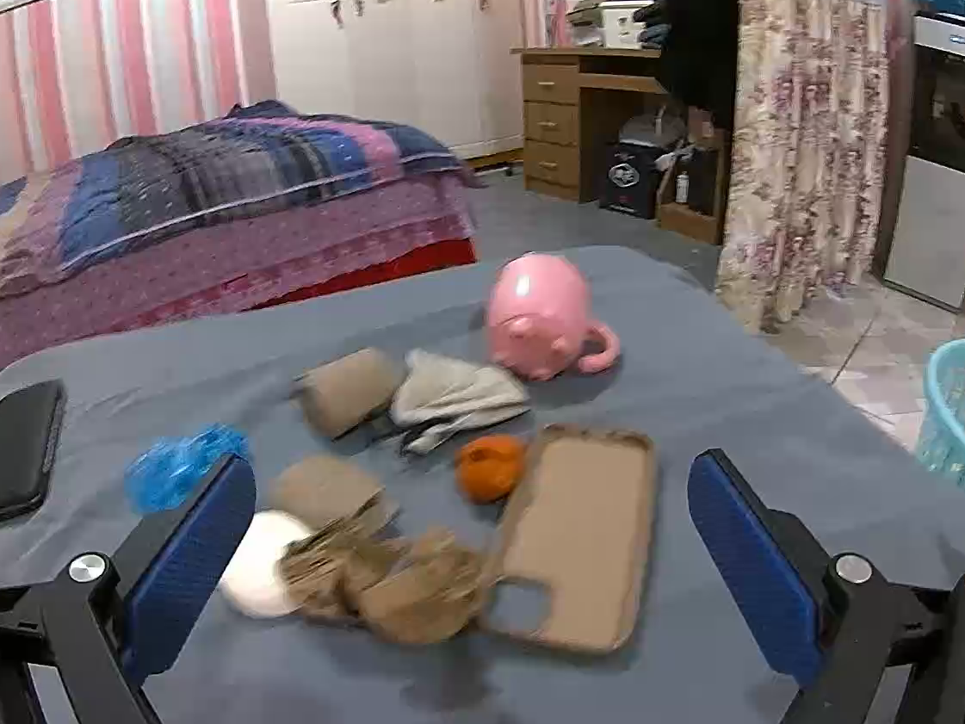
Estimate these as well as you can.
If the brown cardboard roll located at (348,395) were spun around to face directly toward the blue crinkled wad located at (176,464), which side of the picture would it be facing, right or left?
Left
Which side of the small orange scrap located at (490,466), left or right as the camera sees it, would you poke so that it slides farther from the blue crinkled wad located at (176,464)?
Left
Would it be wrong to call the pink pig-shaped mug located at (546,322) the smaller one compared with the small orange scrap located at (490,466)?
Yes
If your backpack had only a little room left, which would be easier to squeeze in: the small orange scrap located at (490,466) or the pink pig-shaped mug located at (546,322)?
The small orange scrap
